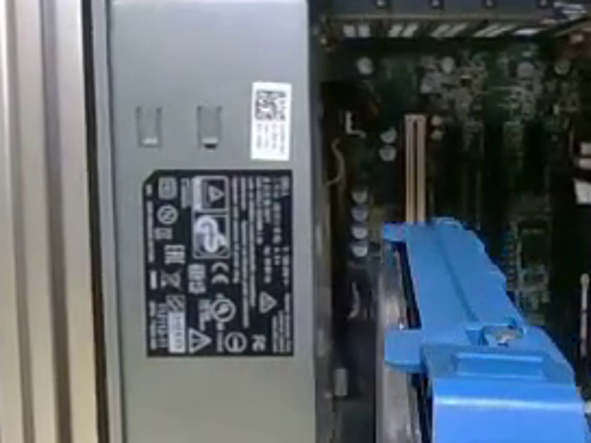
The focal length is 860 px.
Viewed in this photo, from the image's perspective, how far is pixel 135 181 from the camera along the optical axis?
11.47 inches

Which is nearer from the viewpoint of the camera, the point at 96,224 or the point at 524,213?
the point at 96,224

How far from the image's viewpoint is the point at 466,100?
1.381 ft

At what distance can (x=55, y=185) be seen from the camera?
466mm

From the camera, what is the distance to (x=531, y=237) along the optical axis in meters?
0.428

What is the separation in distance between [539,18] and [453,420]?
0.255 m

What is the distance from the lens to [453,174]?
0.426 meters

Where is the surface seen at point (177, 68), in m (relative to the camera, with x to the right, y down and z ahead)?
(-0.038, -0.050, 0.285)

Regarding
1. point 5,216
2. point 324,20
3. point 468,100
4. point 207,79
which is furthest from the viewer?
point 5,216

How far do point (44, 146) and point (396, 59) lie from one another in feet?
0.623

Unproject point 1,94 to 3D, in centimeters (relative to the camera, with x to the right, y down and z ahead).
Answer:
(-15.2, -6.7, 46.1)

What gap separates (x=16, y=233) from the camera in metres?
0.471

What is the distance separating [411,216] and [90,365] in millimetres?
194

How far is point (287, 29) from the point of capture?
28.1cm

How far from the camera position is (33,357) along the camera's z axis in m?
0.480

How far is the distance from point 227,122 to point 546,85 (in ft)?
0.657

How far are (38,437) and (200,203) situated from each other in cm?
25.4

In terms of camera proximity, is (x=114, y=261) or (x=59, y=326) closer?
(x=114, y=261)

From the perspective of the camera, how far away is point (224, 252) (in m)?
0.293

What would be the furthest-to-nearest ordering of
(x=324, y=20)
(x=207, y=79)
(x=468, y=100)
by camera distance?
(x=468, y=100) → (x=324, y=20) → (x=207, y=79)

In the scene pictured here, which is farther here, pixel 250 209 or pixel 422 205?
pixel 422 205

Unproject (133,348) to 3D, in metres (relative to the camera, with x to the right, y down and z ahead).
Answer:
(-0.054, 0.043, 0.299)

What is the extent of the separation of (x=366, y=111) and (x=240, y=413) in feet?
0.571
